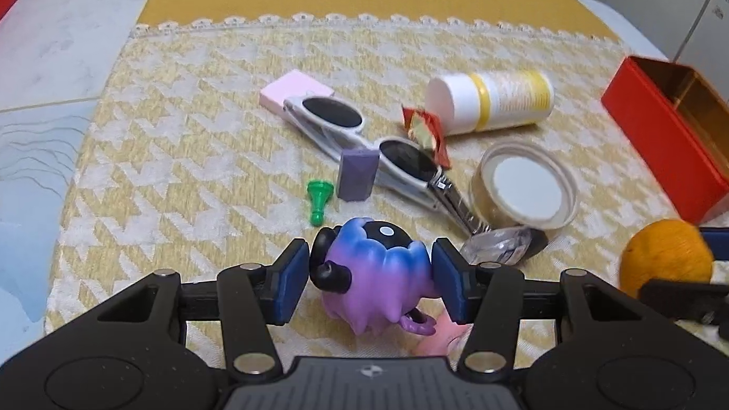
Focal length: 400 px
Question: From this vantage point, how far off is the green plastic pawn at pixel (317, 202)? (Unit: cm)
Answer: approximately 23.1 cm

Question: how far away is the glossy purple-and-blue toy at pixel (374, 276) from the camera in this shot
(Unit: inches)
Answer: approximately 5.5 in

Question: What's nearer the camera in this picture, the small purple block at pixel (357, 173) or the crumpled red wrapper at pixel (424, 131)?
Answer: the small purple block

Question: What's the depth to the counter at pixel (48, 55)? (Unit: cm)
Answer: approximately 29.9 cm

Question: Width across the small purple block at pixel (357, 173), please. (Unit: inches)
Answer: approximately 0.9 in

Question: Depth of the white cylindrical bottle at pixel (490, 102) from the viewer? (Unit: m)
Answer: approximately 0.279 m

